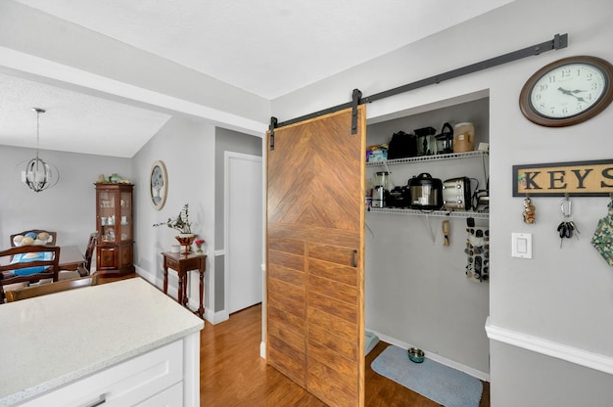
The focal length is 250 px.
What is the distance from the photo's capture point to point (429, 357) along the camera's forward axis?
7.61 feet

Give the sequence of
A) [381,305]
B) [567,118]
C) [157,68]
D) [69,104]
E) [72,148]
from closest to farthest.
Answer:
[567,118] < [157,68] < [381,305] < [69,104] < [72,148]

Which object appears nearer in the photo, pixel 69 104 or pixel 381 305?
pixel 381 305

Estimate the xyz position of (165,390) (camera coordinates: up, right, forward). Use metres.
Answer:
(-0.77, -0.59, 1.05)

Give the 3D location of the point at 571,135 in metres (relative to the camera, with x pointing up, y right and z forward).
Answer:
(0.29, 1.12, 1.06)

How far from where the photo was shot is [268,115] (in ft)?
7.75

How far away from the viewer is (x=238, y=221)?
3422 mm

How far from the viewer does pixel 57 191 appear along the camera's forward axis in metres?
4.73

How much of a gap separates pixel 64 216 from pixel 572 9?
6.92m

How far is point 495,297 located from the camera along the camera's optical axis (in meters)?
1.25

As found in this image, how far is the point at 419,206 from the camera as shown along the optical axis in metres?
2.09

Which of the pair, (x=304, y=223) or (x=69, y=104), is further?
(x=69, y=104)

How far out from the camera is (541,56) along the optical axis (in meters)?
1.12

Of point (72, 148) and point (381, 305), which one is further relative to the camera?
point (72, 148)

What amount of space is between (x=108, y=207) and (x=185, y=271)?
10.4 ft

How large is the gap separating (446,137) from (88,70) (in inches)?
94.2

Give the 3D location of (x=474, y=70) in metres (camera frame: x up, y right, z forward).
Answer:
(0.66, 0.84, 1.26)

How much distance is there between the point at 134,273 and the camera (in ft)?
16.8

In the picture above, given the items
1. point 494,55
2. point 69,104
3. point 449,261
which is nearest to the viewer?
point 494,55

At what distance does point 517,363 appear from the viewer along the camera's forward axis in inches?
46.9

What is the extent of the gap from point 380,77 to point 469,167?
1084 mm

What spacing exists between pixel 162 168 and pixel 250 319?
9.39ft

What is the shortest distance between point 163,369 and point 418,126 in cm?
253
